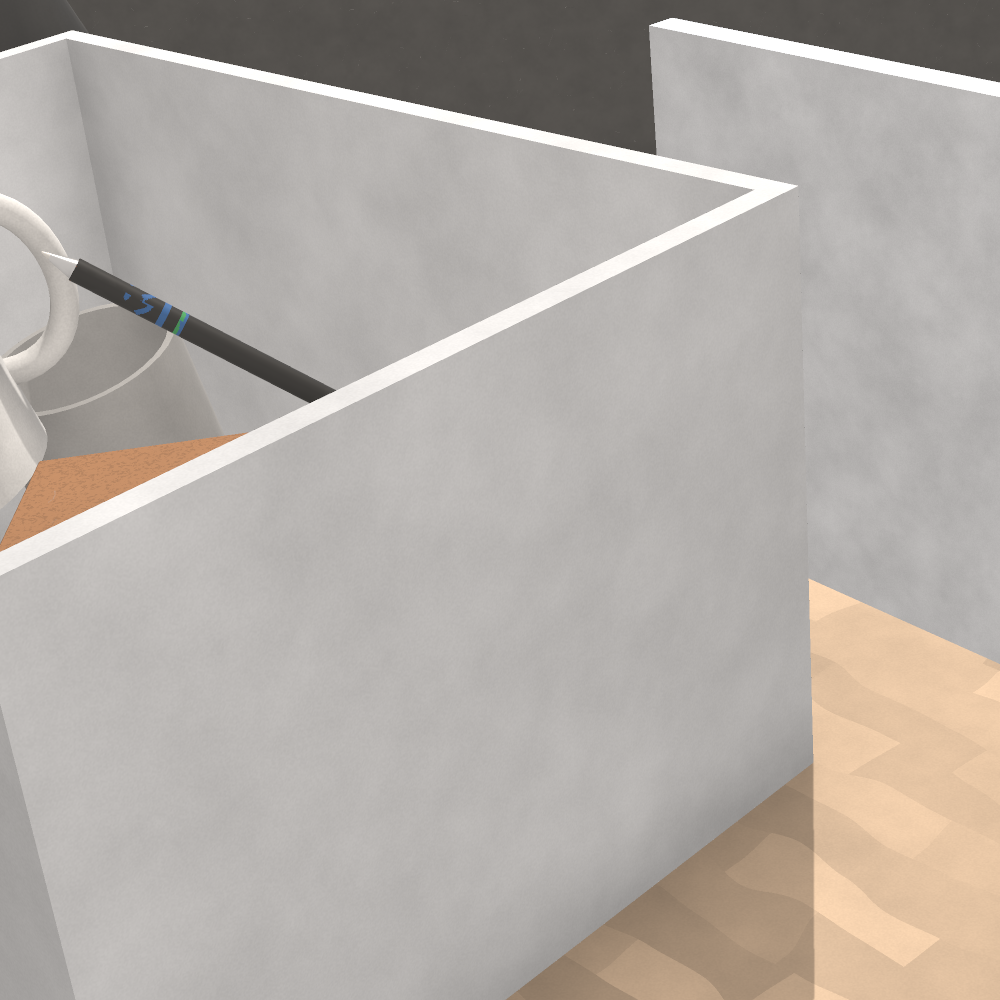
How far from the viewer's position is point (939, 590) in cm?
122.9

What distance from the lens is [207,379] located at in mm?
905

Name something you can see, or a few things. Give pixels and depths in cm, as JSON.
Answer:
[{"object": "pen", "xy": [189, 328], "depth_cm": 67.5}]

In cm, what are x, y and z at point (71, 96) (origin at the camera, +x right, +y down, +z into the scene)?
(-18.9, -17.8, 88.5)

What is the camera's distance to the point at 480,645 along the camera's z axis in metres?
0.578

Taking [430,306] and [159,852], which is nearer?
[159,852]

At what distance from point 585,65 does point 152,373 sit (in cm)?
333.4

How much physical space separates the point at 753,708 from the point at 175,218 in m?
0.349

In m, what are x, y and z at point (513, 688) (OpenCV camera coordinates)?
(0.004, 0.056, 0.594)

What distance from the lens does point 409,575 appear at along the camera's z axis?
1.800 ft

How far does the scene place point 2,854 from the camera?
1.641 feet

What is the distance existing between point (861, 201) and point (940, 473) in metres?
0.168

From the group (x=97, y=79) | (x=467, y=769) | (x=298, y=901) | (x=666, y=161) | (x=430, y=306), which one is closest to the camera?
(x=298, y=901)

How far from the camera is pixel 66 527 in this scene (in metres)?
0.470

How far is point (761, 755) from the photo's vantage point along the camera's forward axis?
2.305ft

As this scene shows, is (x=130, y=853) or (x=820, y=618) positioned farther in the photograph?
(x=820, y=618)

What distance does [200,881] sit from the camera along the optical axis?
20.63 inches
